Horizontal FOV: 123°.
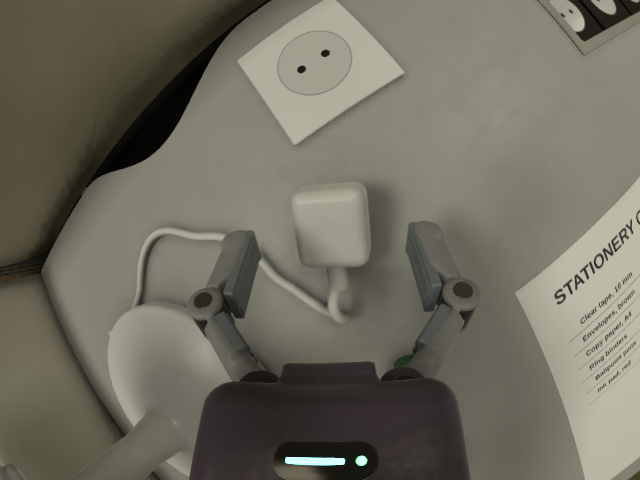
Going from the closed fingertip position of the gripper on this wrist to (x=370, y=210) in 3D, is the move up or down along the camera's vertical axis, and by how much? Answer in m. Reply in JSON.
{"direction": "up", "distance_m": 0.019}

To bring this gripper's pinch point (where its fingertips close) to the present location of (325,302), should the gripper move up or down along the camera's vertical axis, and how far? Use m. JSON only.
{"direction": "down", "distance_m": 0.038}

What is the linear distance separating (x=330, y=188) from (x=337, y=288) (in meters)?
0.05

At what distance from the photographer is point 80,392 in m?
0.26

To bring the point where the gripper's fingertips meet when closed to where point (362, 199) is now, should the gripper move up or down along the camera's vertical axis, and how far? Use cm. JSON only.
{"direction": "up", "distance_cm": 2.0}

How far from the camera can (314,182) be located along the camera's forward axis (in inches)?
7.09

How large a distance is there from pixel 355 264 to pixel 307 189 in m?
0.04

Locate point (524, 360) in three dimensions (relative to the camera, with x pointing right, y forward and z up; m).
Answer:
(0.138, 0.156, -0.081)

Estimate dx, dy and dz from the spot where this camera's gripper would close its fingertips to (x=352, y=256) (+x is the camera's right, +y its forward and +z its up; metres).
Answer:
(0.011, 0.020, -0.006)

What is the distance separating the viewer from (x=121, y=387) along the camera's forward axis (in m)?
0.22

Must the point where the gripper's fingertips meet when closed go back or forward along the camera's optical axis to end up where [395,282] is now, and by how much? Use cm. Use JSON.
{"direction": "forward", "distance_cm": 5.4}

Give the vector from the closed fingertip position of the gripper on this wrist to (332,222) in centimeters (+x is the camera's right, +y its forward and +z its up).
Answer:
(0.1, 1.6, 1.0)

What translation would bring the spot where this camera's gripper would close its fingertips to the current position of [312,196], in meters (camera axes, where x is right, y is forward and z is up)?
(-0.008, 0.015, 0.022)

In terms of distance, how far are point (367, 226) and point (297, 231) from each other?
0.03 m

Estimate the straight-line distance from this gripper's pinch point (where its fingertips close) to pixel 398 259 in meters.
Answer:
0.07

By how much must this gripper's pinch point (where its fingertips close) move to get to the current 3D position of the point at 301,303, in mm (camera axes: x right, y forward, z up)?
(-17, 70, -39)

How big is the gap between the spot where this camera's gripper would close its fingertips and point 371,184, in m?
0.07

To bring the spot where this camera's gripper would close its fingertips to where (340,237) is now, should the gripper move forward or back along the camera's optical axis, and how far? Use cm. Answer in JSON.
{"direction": "forward", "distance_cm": 1.8}

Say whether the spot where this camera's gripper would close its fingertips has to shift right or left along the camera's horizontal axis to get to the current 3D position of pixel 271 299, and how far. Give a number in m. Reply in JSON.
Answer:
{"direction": "left", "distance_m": 0.037}

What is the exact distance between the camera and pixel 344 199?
0.13 m
